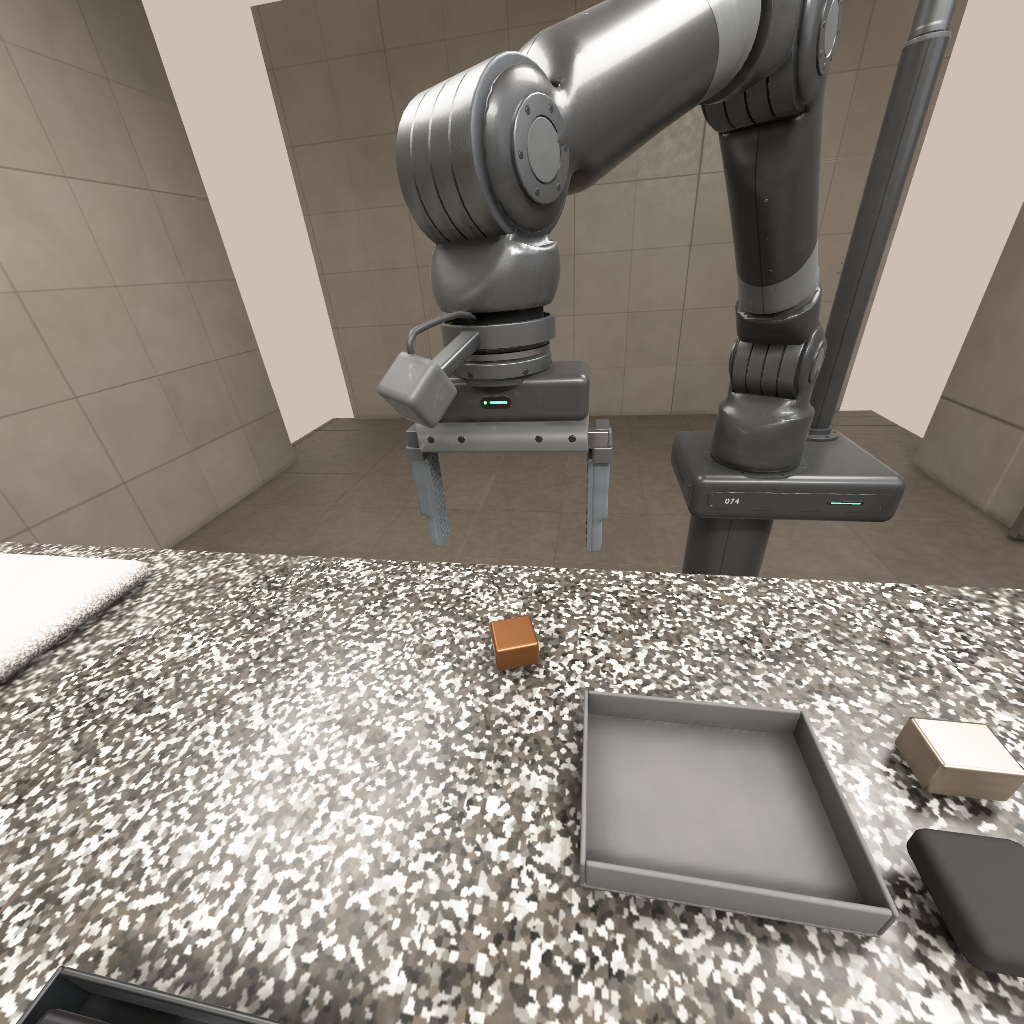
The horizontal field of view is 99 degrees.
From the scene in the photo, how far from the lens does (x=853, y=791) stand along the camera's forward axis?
27.7cm

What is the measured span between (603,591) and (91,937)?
424 mm

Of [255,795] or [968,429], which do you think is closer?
[255,795]

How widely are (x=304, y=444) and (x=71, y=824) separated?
11.937 ft

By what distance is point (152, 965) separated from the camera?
0.746 feet

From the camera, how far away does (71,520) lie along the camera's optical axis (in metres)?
1.825

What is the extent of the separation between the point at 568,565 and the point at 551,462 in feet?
3.757

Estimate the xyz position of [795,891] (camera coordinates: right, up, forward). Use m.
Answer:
(0.153, -0.205, 0.234)

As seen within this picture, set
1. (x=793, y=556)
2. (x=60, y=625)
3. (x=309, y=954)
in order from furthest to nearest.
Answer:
(x=793, y=556), (x=60, y=625), (x=309, y=954)

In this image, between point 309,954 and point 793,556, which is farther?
point 793,556

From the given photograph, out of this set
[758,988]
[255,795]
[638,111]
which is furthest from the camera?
[255,795]

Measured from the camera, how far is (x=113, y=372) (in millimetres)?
1971

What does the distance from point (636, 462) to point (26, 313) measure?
2946 millimetres

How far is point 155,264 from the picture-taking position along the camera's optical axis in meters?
2.147

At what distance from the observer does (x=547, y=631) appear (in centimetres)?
41.4

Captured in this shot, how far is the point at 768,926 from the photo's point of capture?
225 mm

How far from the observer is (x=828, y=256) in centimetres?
290.4

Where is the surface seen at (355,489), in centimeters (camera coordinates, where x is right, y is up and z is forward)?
(-99.1, 14.2, 273.9)

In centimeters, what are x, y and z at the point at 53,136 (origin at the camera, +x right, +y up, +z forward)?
(-183.6, 150.4, 173.2)

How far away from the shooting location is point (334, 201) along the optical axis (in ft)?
10.547

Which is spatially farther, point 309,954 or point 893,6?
point 893,6

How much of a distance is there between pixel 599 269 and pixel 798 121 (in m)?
3.086

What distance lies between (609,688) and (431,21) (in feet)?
12.919
